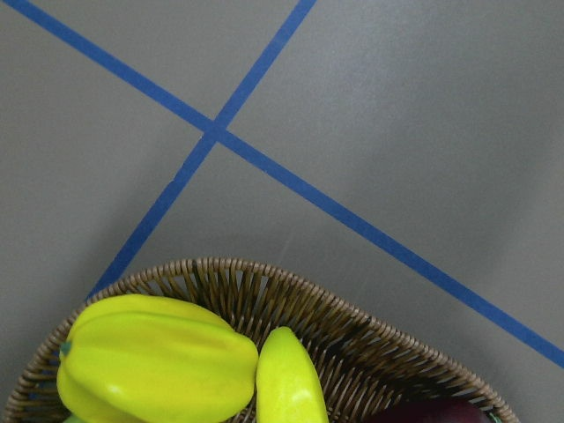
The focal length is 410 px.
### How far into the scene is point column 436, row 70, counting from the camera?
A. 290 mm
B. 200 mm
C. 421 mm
A

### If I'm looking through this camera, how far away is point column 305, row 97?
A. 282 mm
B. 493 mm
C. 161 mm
A

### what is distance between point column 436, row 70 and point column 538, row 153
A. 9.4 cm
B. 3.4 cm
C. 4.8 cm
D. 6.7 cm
A

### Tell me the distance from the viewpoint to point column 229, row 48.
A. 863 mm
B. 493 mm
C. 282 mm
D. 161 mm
C

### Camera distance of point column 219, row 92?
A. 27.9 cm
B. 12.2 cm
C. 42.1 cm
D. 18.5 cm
A

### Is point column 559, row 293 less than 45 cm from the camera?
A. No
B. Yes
B

